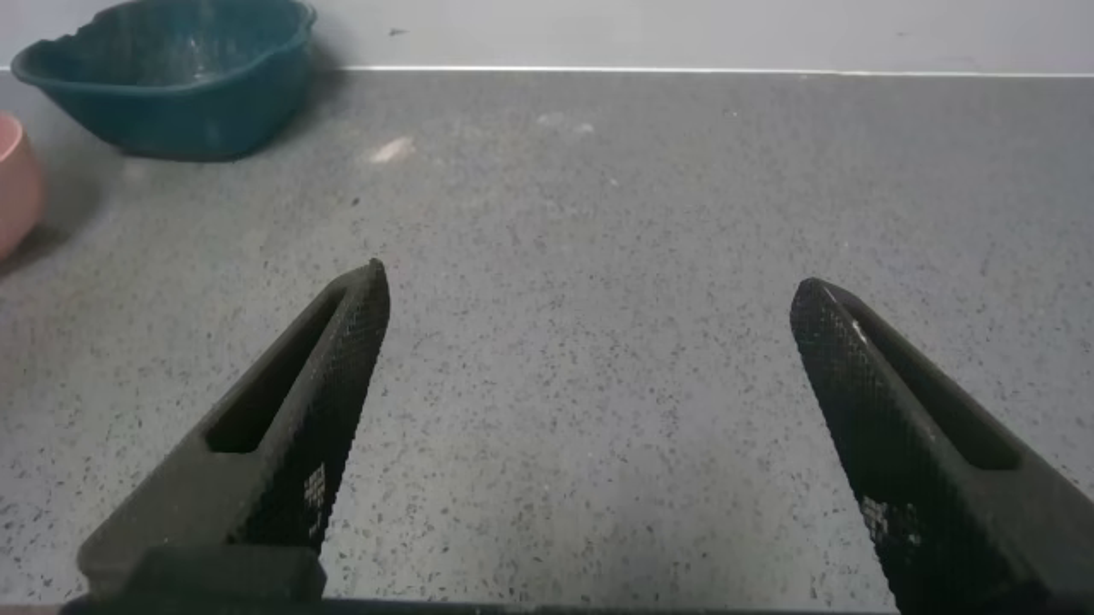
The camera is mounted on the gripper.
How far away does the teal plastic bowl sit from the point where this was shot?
The teal plastic bowl lies at roughly 55.7 cm from the camera.
